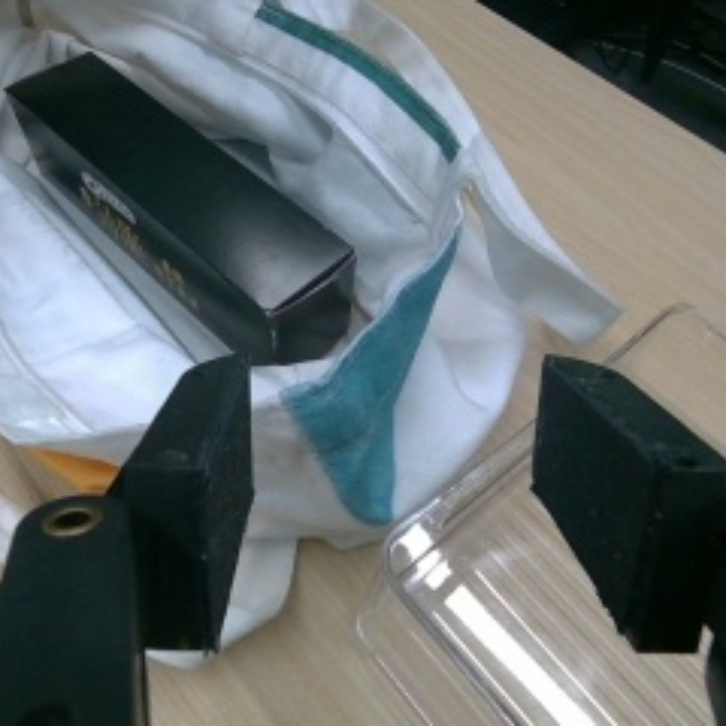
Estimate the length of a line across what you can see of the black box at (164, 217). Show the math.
Actual span: about 18.9 cm
Endpoints: (10, 99), (330, 344)
Apparent span = sqrt((330 - 10)^2 + (344 - 99)^2) = 403 px
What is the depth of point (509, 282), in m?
0.245
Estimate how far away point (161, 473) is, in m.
0.071
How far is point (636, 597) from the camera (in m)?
0.075
